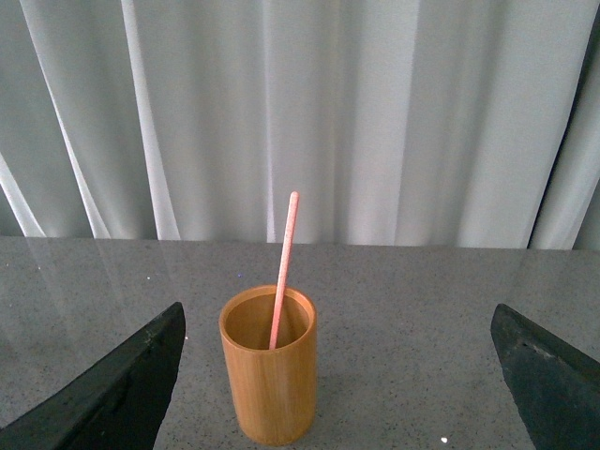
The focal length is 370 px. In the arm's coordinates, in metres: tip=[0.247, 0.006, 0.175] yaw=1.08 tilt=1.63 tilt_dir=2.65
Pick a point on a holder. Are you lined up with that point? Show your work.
Holder: pixel (268, 375)
Spot straight below the gripper: below the image
Offset right in the image ≈ -0.038 m
Offset up in the image ≈ 0.131 m
Image right, in the arm's axes = (cos(yaw), sin(yaw)) = (cos(1.08), sin(1.08)) = (0.471, 0.882)
Image up, in the arm's axes = (-sin(yaw), cos(yaw)) = (-0.882, 0.471)
Move = offset right × image right + offset up × image up = -0.038 × (0.471, 0.882) + 0.131 × (-0.882, 0.471) = (-0.133, 0.028) m
New position = tip + move = (0.247, 0.006) + (-0.133, 0.028) = (0.114, 0.034) m
Distance to move = √((-0.133)² + 0.028²) = 0.136 m
Lined up (within 0.02 m)? 0.136 ≥ 0.02, so no
